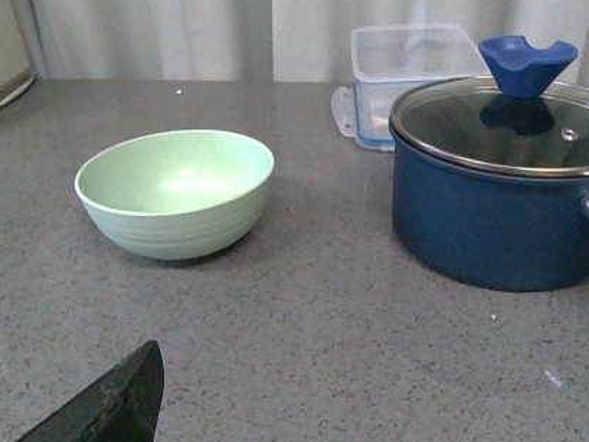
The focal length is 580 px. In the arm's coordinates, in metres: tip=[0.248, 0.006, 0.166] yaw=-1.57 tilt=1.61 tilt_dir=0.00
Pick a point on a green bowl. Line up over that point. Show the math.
Green bowl: pixel (176, 192)
Going straight down, the gripper lands: below the picture
Offset right in the picture ≈ -0.143 m
Offset up in the picture ≈ 0.335 m
Picture right, in the arm's axes = (cos(yaw), sin(yaw)) = (cos(-1.57), sin(-1.57)) = (0.001, -1.000)
Picture up, in the arm's axes = (-sin(yaw), cos(yaw)) = (1.000, 0.001)
Move = offset right × picture right + offset up × picture up = -0.143 × (0.001, -1.000) + 0.335 × (1.000, 0.001) = (0.335, 0.143) m
Target = tip + move = (0.248, 0.006) + (0.335, 0.143) = (0.583, 0.149) m
Distance to move = √(0.335² + 0.143²) = 0.364 m
Already lined up (within 0.02 m)? 0.364 ≥ 0.02, so no
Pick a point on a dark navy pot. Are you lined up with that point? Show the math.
Dark navy pot: pixel (522, 182)
Going straight down, the gripper lands: below the picture
Offset right in the picture ≈ 0.088 m
Offset up in the picture ≈ 0.212 m
Picture right, in the arm's axes = (cos(yaw), sin(yaw)) = (cos(-1.57), sin(-1.57)) = (0.001, -1.000)
Picture up, in the arm's axes = (-sin(yaw), cos(yaw)) = (1.000, 0.001)
Move = offset right × picture right + offset up × picture up = 0.088 × (0.001, -1.000) + 0.212 × (1.000, 0.001) = (0.212, -0.088) m
Target = tip + move = (0.248, 0.006) + (0.212, -0.088) = (0.460, -0.082) m
Distance to move = √(0.212² + (-0.088)²) = 0.230 m
Lined up (within 0.02 m)? 0.230 ≥ 0.02, so no
